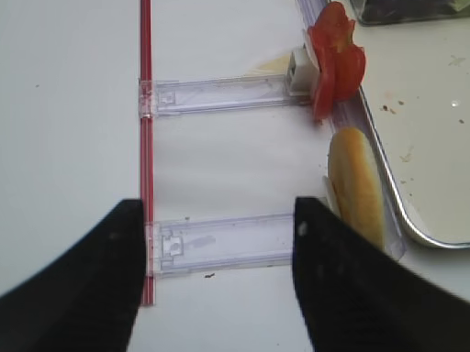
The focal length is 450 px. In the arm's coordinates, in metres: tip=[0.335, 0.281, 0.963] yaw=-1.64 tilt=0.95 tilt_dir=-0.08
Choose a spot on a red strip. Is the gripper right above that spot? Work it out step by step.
Red strip: pixel (147, 186)
Spot straight below the gripper: (215, 343)
Gap right in the picture ≈ -0.053 m
Gap up in the picture ≈ 0.115 m
Picture right, in the arm's axes = (cos(yaw), sin(yaw)) = (cos(-1.64), sin(-1.64)) = (-0.069, -0.998)
Picture up, in the arm's axes = (-sin(yaw), cos(yaw)) = (0.998, -0.069)
Move = gap right × picture right + gap up × picture up = -0.053 × (-0.069, -0.998) + 0.115 × (0.998, -0.069) = (0.118, 0.045) m
Target = tip + move = (0.335, 0.281) + (0.118, 0.045) = (0.453, 0.326) m
Length of the move = √(0.118² + 0.045²) = 0.126 m
Lined up (within 0.02 m)? 0.126 ≥ 0.02, so no
